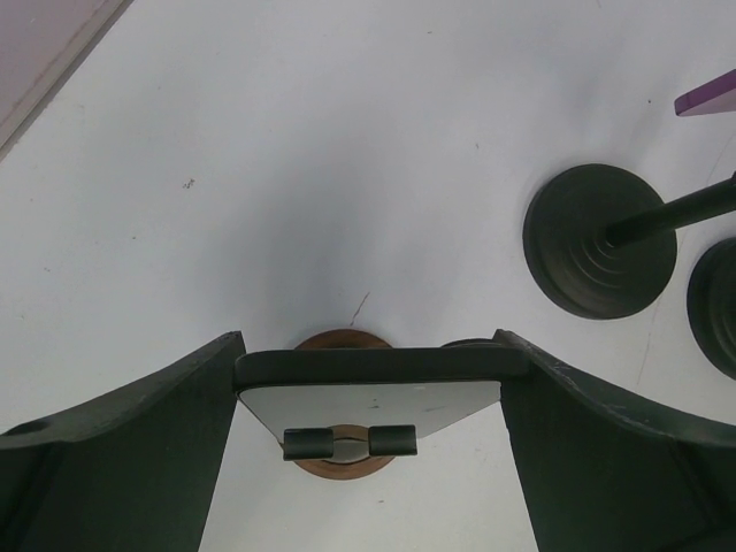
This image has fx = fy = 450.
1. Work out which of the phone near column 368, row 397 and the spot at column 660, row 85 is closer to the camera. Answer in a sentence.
Of the phone near column 368, row 397 and the spot at column 660, row 85, the camera is closer to the phone near column 368, row 397.
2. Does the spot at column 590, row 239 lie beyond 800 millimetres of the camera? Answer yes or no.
no
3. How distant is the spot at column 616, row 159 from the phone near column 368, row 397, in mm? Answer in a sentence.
The distance separating the phone near column 368, row 397 and the spot at column 616, row 159 is roughly 323 millimetres.
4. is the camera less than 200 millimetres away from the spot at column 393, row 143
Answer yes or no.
no
